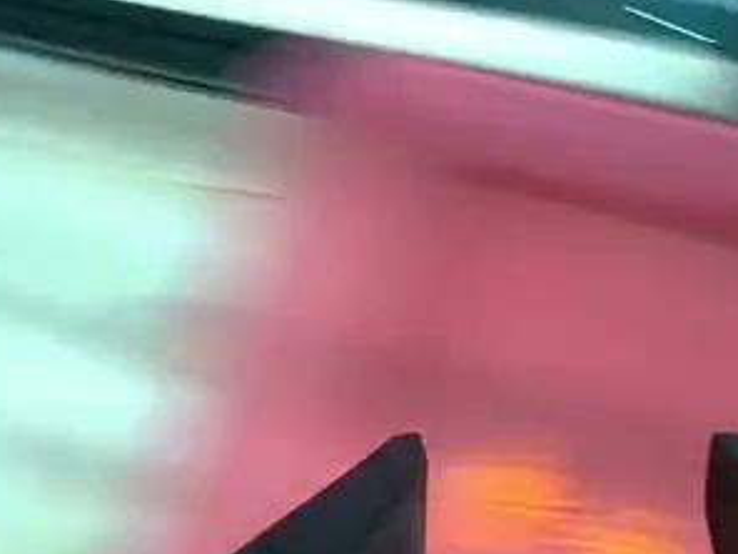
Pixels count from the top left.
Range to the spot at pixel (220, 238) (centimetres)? It's 27.5 centimetres away.
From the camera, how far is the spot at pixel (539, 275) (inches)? 9.1 inches from the camera.
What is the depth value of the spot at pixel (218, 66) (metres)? I'd estimate 0.282 metres.
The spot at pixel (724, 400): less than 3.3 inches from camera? no
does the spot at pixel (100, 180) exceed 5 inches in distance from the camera yes
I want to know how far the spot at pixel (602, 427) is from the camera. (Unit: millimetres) About 214 millimetres from the camera.
